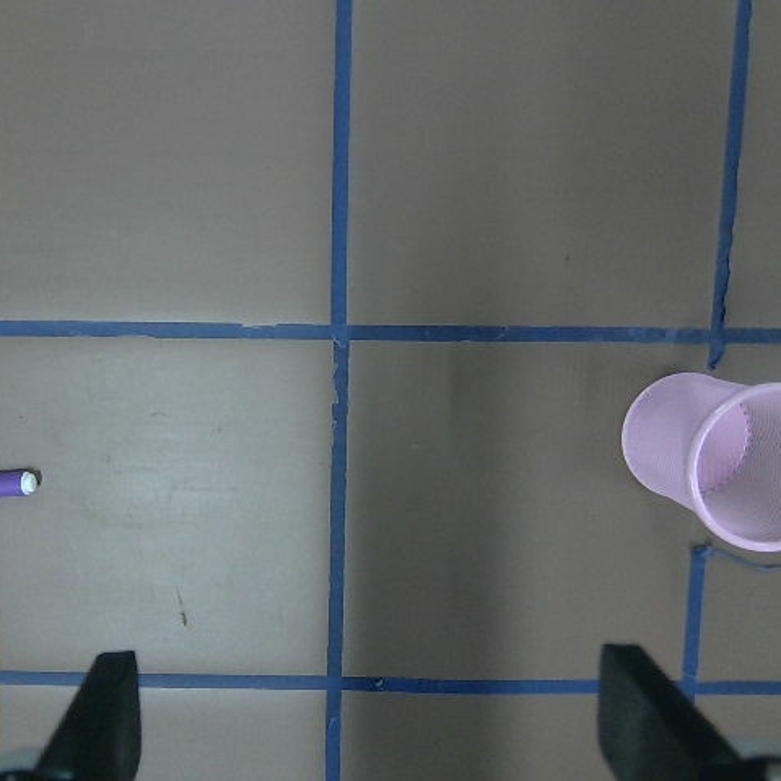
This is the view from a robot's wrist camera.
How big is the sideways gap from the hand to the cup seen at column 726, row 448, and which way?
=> 26.1cm to the right
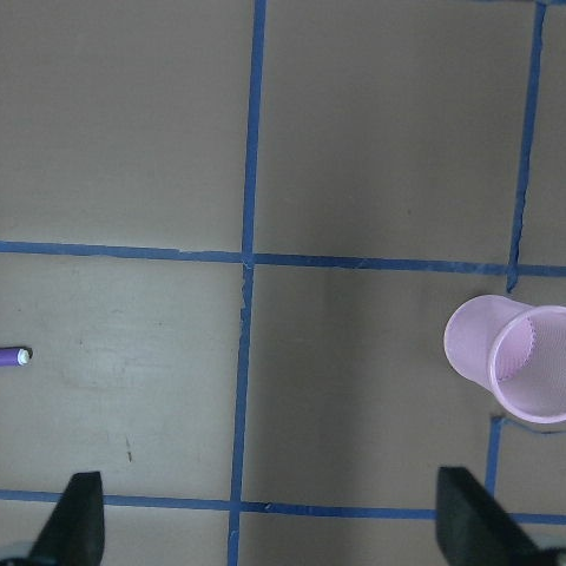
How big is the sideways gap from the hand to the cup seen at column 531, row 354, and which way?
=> 26.9cm to the right
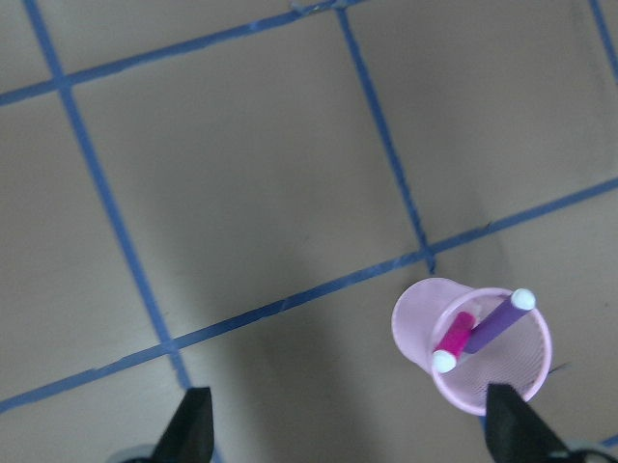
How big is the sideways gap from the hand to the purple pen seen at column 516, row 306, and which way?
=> 11.6cm to the right
